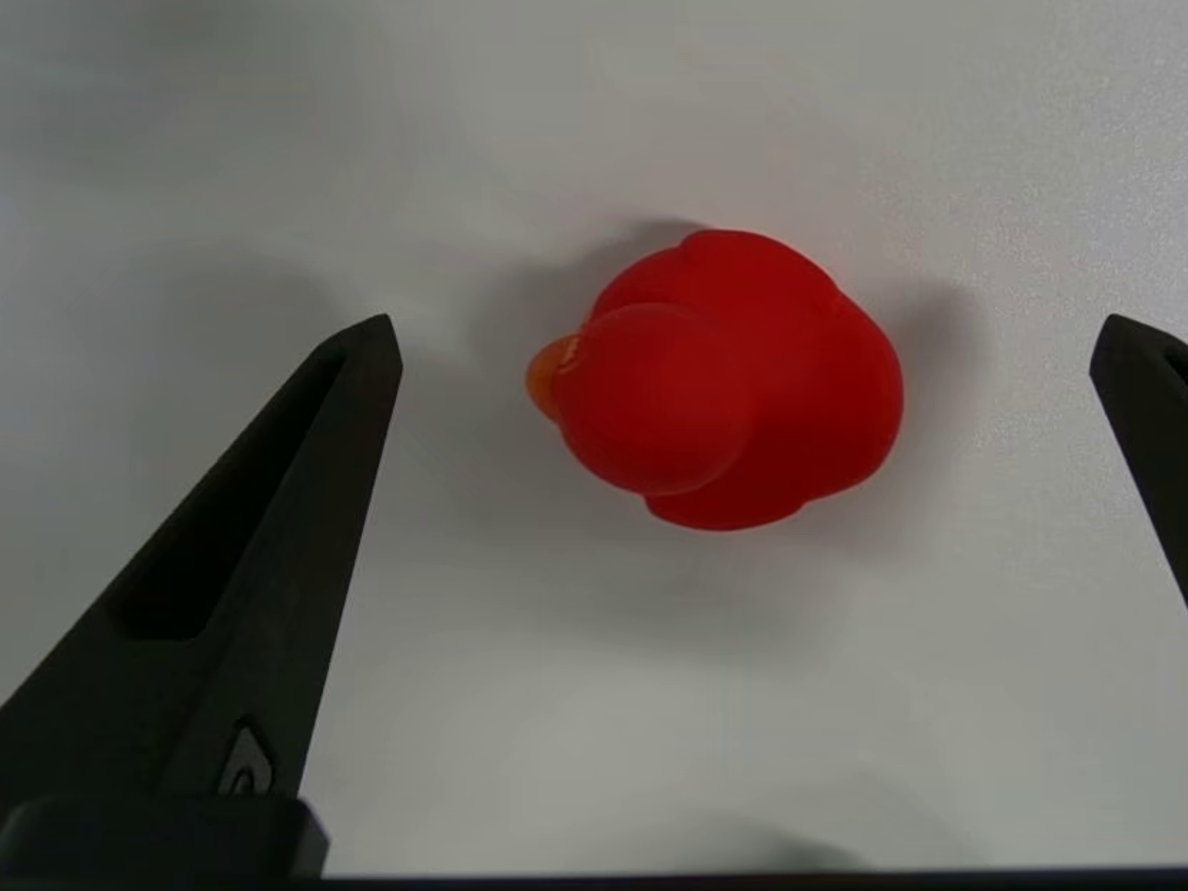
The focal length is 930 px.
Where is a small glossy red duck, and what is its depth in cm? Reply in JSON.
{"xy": [731, 384], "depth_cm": 12.3}
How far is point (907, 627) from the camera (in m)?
0.165
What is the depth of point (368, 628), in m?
0.176
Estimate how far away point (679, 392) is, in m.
0.119
